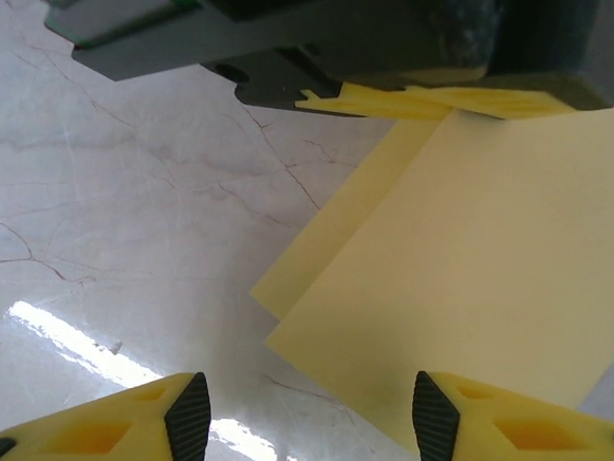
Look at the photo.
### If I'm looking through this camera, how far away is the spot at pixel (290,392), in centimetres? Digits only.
12.8

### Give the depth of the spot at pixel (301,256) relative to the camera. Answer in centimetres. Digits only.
12.9

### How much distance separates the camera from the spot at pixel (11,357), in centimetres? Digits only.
12.3

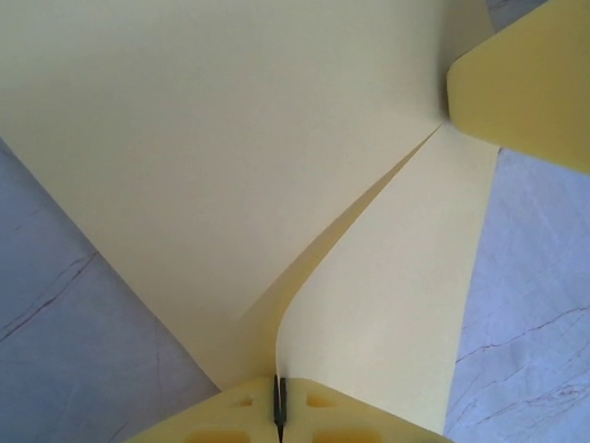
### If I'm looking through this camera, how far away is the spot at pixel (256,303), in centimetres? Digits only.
8.8

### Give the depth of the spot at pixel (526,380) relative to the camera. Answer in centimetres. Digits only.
13.6

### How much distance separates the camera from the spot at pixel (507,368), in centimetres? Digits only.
13.0

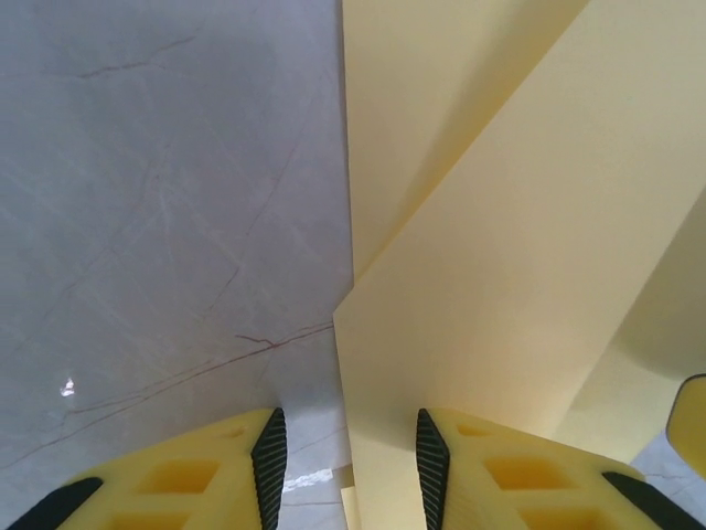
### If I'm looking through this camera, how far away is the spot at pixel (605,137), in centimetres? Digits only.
9.6

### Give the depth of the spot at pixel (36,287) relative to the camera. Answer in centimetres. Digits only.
6.8

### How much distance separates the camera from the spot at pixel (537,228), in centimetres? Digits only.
9.8

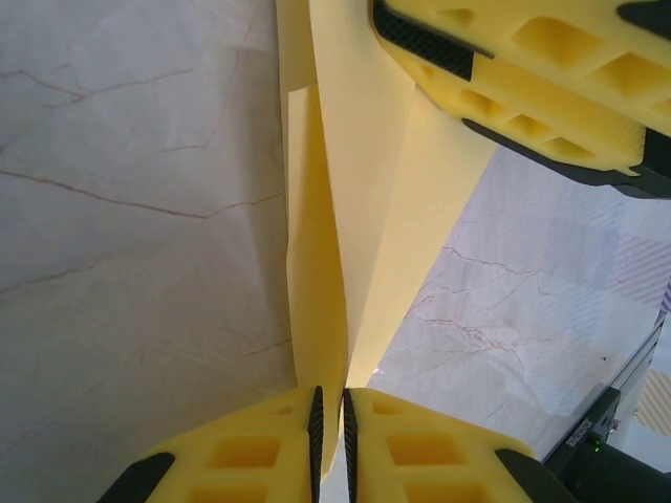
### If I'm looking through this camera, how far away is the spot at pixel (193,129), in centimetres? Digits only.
6.7

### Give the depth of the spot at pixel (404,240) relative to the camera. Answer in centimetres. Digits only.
11.0

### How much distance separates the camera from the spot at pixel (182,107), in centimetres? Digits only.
6.5

